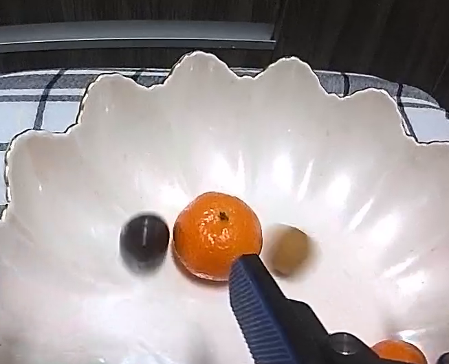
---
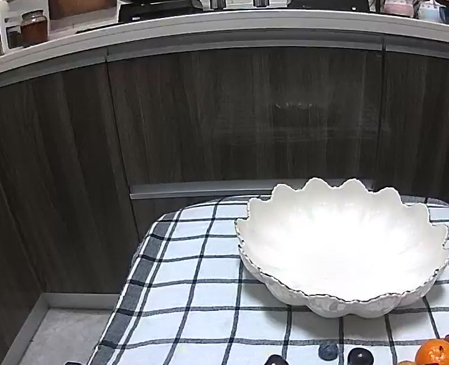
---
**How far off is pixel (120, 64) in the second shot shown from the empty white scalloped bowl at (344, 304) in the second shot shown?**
675 millimeters.

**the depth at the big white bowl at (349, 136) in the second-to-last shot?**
268 millimeters.

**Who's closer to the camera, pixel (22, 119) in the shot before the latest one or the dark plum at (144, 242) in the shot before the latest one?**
The dark plum at (144, 242) in the shot before the latest one.

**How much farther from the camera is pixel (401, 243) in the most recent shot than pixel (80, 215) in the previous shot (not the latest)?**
303 millimeters.

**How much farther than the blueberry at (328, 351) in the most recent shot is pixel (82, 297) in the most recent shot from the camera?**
734 millimeters.

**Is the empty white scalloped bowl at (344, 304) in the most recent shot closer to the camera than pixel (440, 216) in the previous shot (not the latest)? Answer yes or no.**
No.

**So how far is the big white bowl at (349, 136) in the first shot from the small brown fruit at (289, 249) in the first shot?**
85 millimeters.

